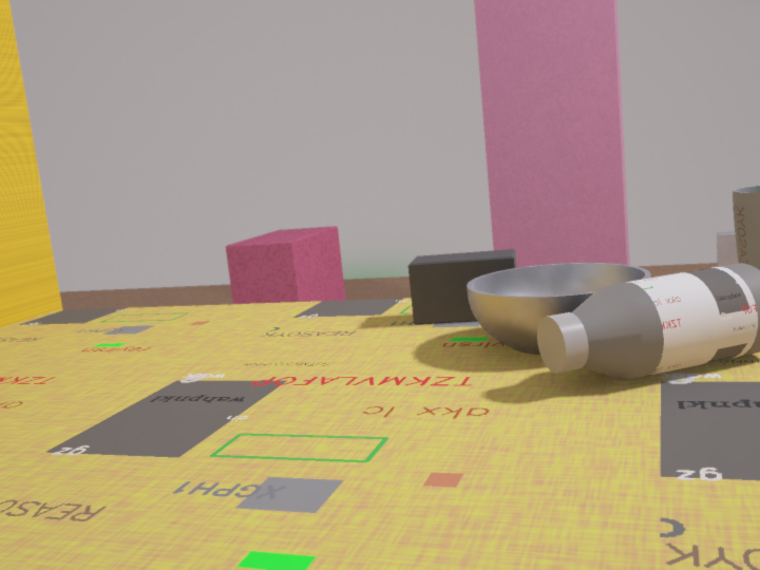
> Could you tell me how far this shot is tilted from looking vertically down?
80 degrees
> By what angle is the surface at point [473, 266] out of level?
89 degrees
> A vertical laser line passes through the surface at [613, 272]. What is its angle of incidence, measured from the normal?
87 degrees
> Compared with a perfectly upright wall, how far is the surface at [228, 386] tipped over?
90 degrees
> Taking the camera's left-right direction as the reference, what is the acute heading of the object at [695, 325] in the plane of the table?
17 degrees
